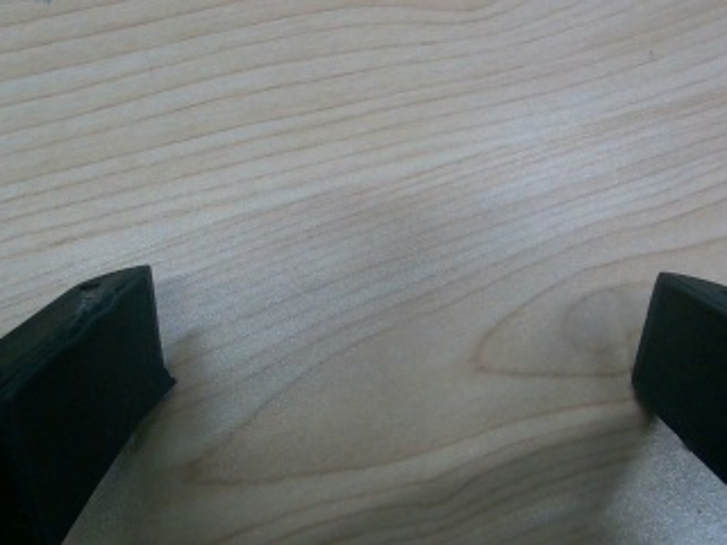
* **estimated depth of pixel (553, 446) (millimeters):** 92
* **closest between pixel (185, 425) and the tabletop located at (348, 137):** pixel (185, 425)
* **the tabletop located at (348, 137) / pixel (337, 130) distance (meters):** 0.004
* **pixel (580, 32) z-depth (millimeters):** 139
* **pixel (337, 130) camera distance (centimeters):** 12.2
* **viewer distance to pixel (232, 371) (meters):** 0.096
